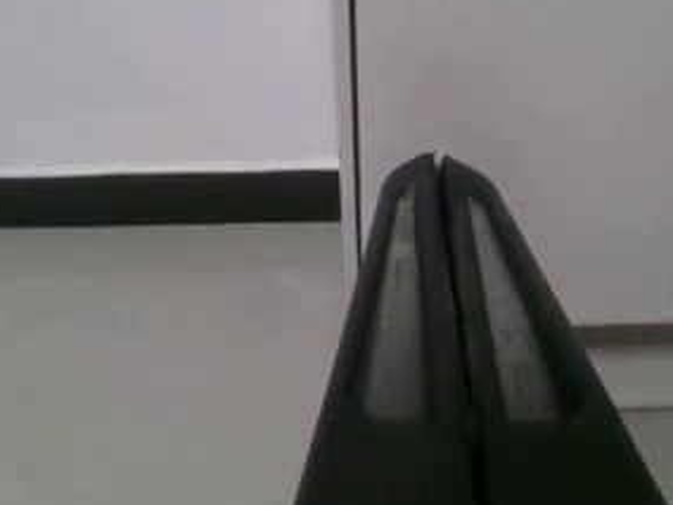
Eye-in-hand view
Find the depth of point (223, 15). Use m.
It's roughly 0.768 m from the lens.
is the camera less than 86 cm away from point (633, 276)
Yes.
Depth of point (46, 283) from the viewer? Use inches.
The depth is 35.5 in.
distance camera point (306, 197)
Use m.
It's roughly 0.923 m from the lens.
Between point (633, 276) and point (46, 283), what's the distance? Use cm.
That's roughly 63.8 cm.
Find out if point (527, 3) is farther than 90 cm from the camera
No.
